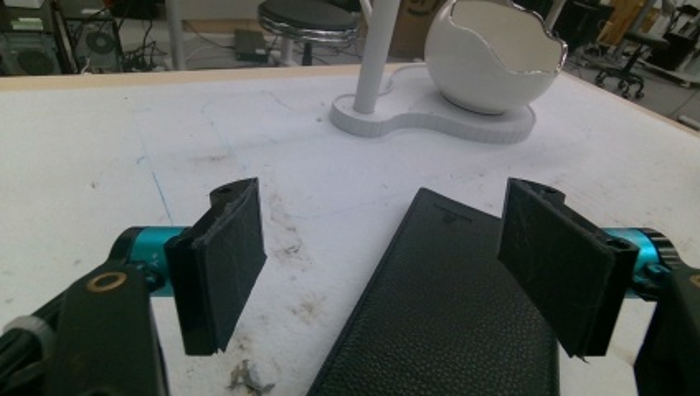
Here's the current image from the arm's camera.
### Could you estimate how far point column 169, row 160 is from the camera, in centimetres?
24.6 centimeters

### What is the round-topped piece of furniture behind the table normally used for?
Sitting on.

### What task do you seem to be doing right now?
I seem to be reaching with an open gripper towards a flat black leather-look item on the table, perhaps to pick it up.

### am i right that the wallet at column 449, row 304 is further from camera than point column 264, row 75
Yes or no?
no

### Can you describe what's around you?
My open gripper is over a scuffed white table, with a flat black leather-look item lying between and below its jaws. Further back on the table is a white stand with a post and a round white bowl-like vessel with a wavy, shiny rim. Beyond the table is a cluttered room with a stool, cables, computer equipment and a wheeled chair.

